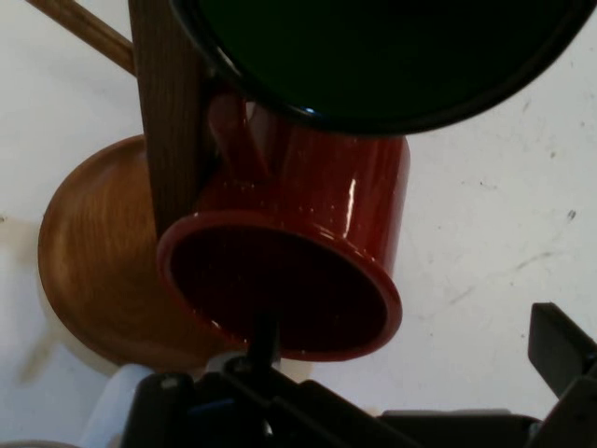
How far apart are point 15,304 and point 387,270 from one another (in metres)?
0.204

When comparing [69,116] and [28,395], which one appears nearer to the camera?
[28,395]

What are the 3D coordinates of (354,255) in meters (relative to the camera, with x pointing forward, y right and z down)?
(0.193, 0.019, 0.011)

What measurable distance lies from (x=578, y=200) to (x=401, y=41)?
294 millimetres

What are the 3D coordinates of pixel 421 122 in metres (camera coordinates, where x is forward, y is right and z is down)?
(0.139, 0.030, -0.025)

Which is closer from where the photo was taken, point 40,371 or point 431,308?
point 40,371

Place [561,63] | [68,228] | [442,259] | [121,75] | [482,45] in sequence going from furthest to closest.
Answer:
[561,63]
[121,75]
[442,259]
[68,228]
[482,45]

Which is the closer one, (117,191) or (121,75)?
(117,191)

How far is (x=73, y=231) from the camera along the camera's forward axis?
30.5cm

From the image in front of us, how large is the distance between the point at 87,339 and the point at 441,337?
0.616ft

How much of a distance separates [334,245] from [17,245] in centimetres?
20.5

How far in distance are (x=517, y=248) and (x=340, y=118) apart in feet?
0.819

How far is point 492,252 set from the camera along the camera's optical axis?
1.149 feet

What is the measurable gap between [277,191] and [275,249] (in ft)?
0.231

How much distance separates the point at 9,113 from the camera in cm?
35.6

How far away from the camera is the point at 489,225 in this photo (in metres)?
0.361

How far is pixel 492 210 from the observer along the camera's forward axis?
36.7 cm

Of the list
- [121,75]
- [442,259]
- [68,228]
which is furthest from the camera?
[121,75]

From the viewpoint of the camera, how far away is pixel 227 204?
0.658 feet

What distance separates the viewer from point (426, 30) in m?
0.135

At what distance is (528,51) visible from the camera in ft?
0.413

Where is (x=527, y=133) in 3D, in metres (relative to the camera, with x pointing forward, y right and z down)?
(0.406, 0.163, -0.064)

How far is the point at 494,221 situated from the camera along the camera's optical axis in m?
0.362
